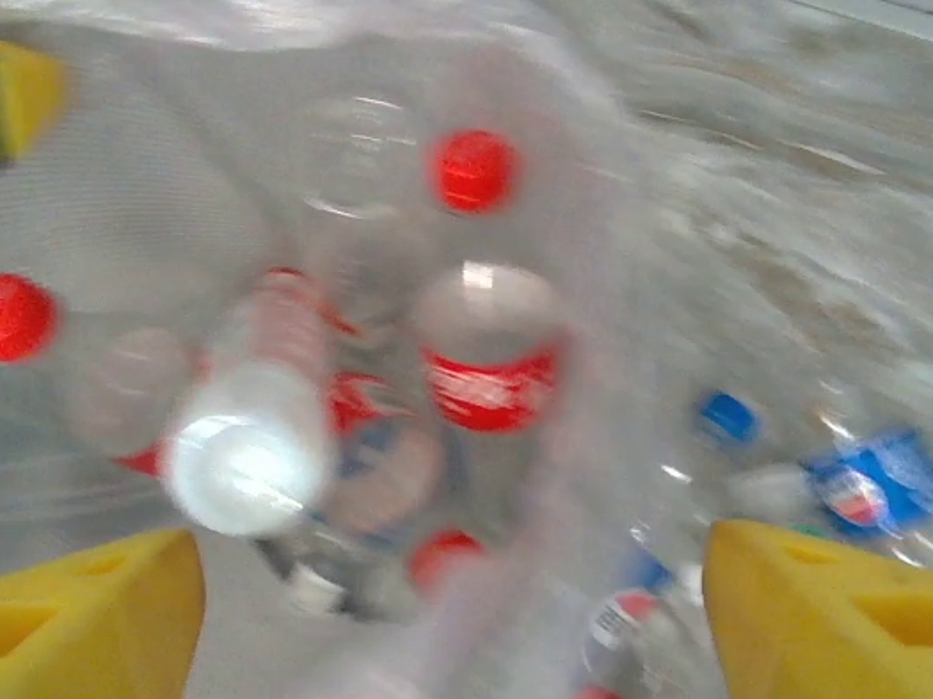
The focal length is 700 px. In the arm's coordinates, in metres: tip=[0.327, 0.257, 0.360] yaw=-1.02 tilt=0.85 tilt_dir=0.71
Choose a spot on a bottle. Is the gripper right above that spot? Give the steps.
Bottle: pixel (249, 456)
Spot straight below the gripper: (554, 574)
Gap right in the picture ≈ -0.089 m
Gap up in the picture ≈ 0.037 m
Picture right, in the arm's axes = (cos(yaw), sin(yaw)) = (cos(-1.02), sin(-1.02)) = (0.523, -0.852)
Picture up, in the arm's axes = (-sin(yaw), cos(yaw)) = (0.852, 0.523)
Move = gap right × picture right + gap up × picture up = -0.089 × (0.523, -0.852) + 0.037 × (0.852, 0.523) = (-0.015, 0.095) m
Target = tip + move = (0.327, 0.257) + (-0.015, 0.095) = (0.312, 0.352) m
Length of the move = √((-0.015)² + 0.095²) = 0.096 m
Lined up (within 0.02 m)? 0.096 ≥ 0.02, so no
